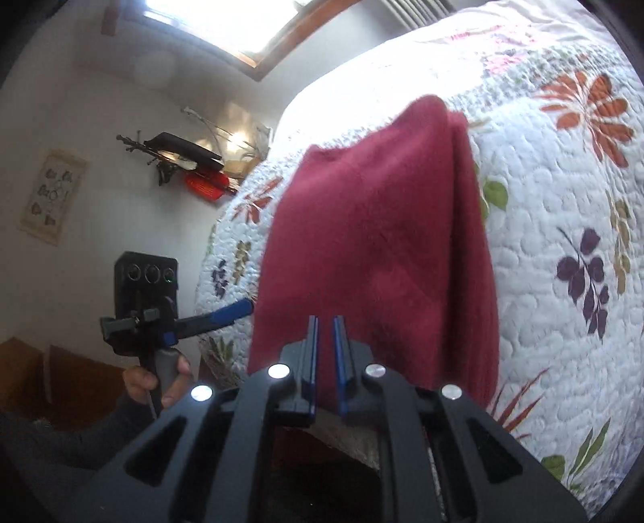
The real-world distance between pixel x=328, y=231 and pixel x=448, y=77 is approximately 737 millimeters.
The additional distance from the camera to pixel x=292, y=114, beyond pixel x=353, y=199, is 1075 millimeters.
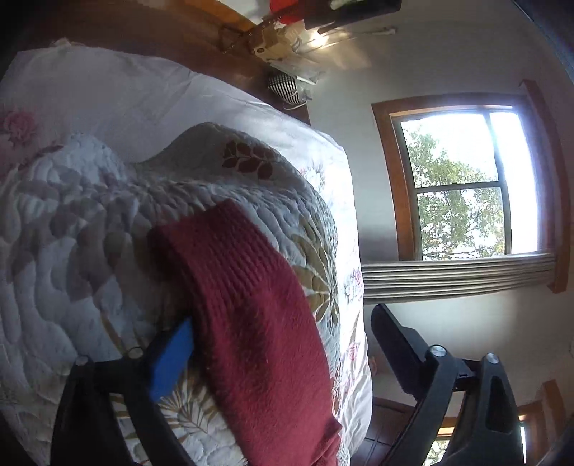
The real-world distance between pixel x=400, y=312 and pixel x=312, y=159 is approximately 1633 millimeters.
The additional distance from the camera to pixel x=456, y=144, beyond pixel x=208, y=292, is 1306 millimeters.
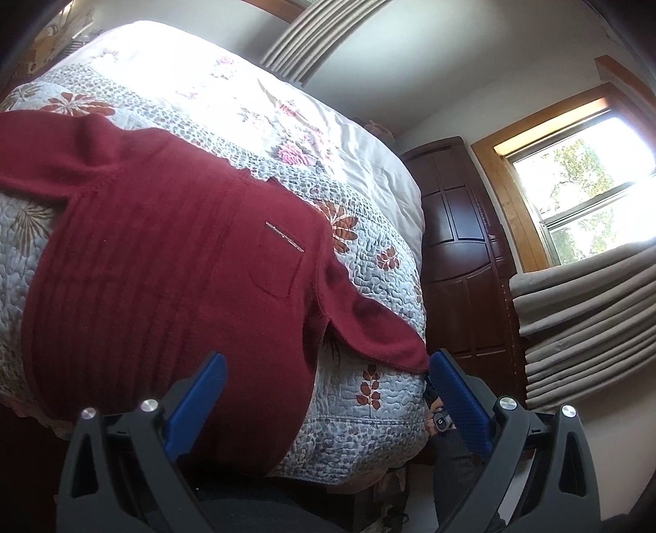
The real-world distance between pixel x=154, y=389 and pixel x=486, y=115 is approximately 2142 millimeters.
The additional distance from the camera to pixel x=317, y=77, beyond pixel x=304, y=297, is 1013 millimeters.
